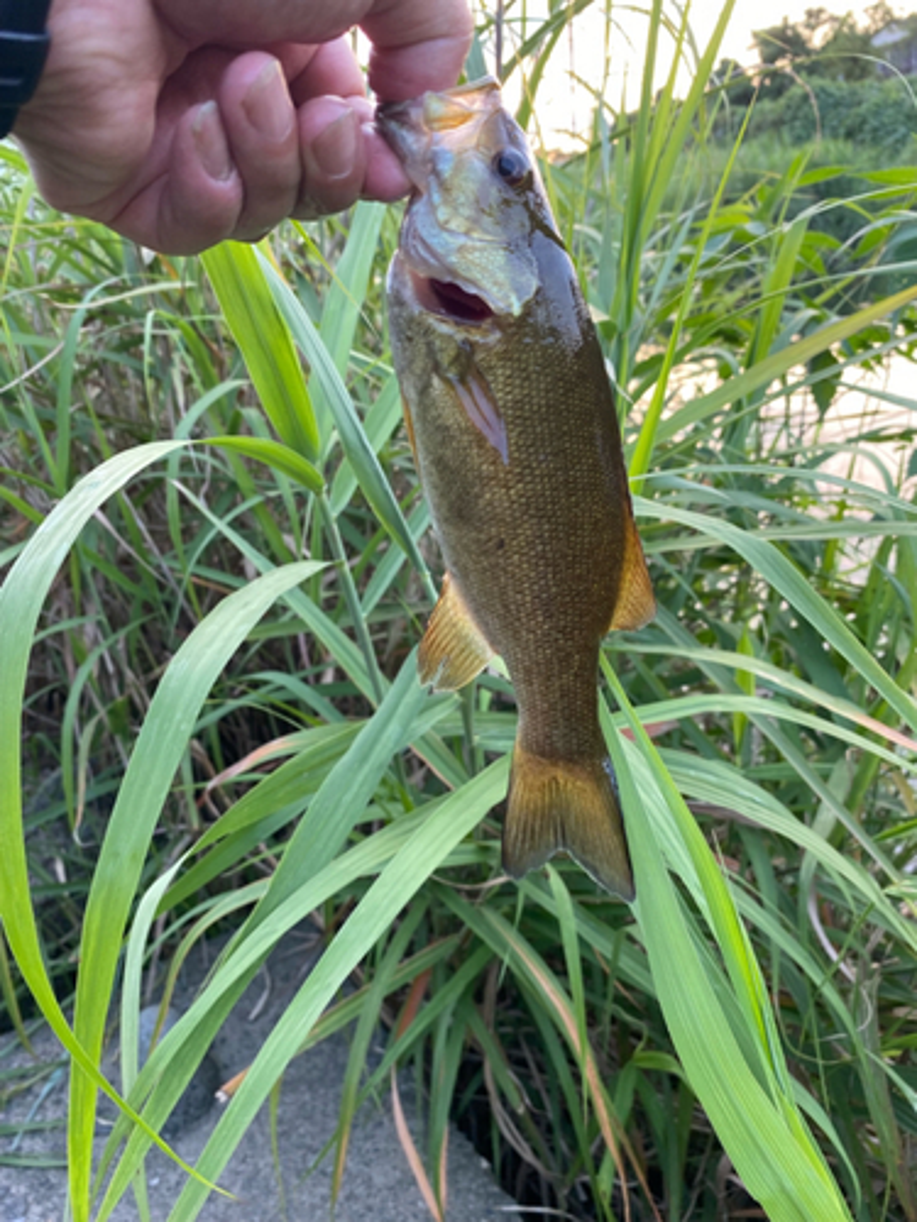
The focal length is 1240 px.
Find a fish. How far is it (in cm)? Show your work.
Location: (517, 460)
Edges: (458, 86), (612, 893)
Apparent size = √((612 - 458)² + (893 - 86)²) = 822 px
Actual size ≈ 23.5 cm
Depth = focal length · actual size / apparent size = 1240 · 23.5 / 822 = 35.5 cm
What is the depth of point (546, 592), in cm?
35.6
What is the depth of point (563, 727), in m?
0.37
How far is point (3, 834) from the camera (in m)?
0.29
